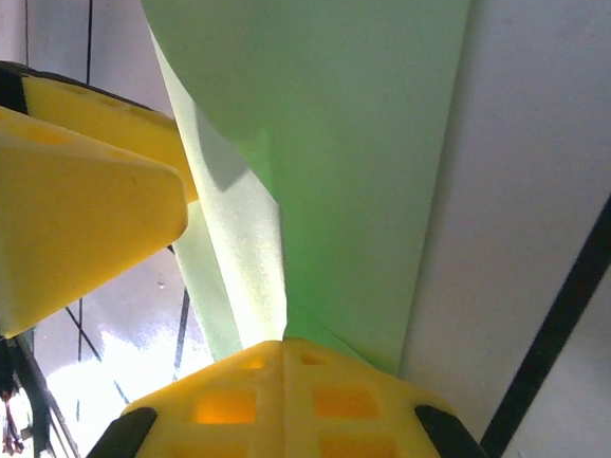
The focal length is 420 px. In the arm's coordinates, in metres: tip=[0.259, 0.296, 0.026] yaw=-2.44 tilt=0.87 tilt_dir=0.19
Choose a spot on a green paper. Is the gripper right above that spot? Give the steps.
Green paper: pixel (316, 56)
Spot straight below the gripper: (325, 343)
Gap right in the image ≈ 0.001 m
Gap up in the image ≈ 0.069 m
Image right, in the arm's axes = (cos(yaw), sin(yaw)) = (cos(-2.44), sin(-2.44)) = (-0.764, -0.645)
Image up, in the arm's axes = (-sin(yaw), cos(yaw)) = (0.645, -0.764)
Move = gap right * image right + gap up * image up = 0.001 * (-0.764, -0.645) + 0.069 * (0.645, -0.764) = (0.044, -0.053) m
Goal = tip + move = (0.259, 0.296) + (0.044, -0.053) = (0.303, 0.243) m
Length of the move = sqrt(0.044^2 + (-0.053)^2) = 0.069 m
Lined up (within 0.02 m)? 0.069 >= 0.02, so no
